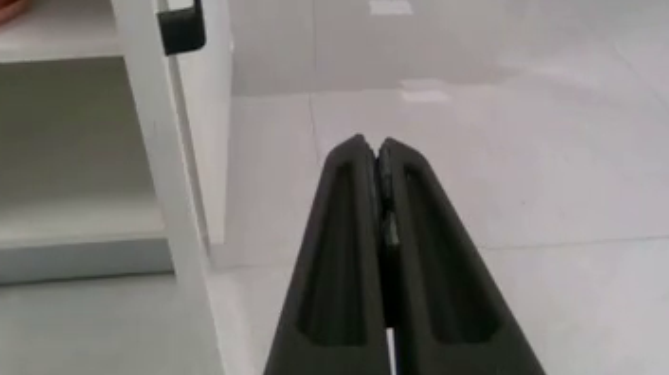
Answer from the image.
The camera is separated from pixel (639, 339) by three feet.
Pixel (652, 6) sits five feet from the camera.
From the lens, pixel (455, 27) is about four feet away.
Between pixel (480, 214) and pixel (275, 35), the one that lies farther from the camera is pixel (275, 35).
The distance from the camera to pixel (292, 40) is four feet.
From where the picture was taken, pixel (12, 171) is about three feet away.
